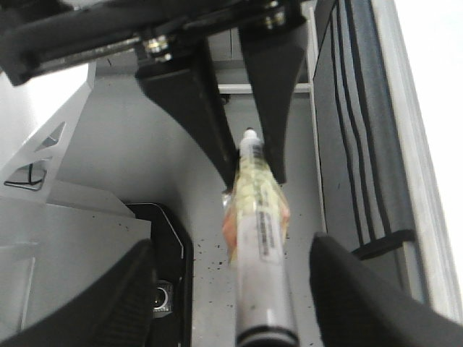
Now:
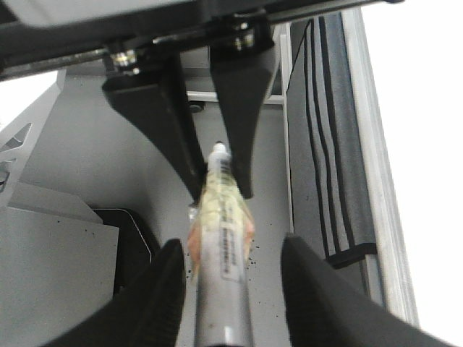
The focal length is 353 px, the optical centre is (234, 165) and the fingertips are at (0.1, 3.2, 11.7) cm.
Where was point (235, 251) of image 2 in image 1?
[272, 234]
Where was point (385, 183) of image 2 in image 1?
[423, 166]
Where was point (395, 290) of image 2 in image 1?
[437, 277]
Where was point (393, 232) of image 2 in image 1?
[433, 216]
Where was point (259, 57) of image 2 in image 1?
[290, 34]
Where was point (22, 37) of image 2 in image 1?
[58, 30]
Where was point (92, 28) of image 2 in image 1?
[124, 16]
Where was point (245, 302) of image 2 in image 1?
[286, 284]
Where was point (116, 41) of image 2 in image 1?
[148, 28]
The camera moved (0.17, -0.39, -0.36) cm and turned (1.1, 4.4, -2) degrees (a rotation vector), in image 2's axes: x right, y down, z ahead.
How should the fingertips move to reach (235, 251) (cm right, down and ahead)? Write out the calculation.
Same point in image 1: (272, 234)
Lens distortion: small, but there's too little parallax to triangulate reliably
Depth ≈ 11.1 cm
Right of the camera = (x - centre x) · depth / focal length = (235 - 234) · 11.1 / 353 = 0.0 cm
Down from the camera = (y - centre y) · depth / focal length = (251 - 165) · 11.1 / 353 = 2.7 cm
From the fingertips = (right, down, depth) - fingertips = (0.0, 2.7, 11.1) - (0.1, 3.2, 11.7) = (-0.1, -0.5, -0.6) cm
Would the fingertips close on that exact spot? yes
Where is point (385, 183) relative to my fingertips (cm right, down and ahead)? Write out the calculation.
Same point in image 1: (423, 166)
Lens distortion: small
With the camera's turn undone = (423, 166) rotated by (-1.1, -4.4, 2) degrees = (389, 179)
Disparity in x = 389 - 385 = 4 px, too small to triangulate
Depth ≈ 28.0 cm
Right of the camera ≈ 11.8 cm
Down from the camera ≈ 1.4 cm
From the fingertips = (right, down, depth) - fingertips = (11.8, 1.4, 28.0) - (0.1, 3.2, 11.7) = (11.7, -1.8, 16.3) cm
Would the fingertips close on that exact spot? no
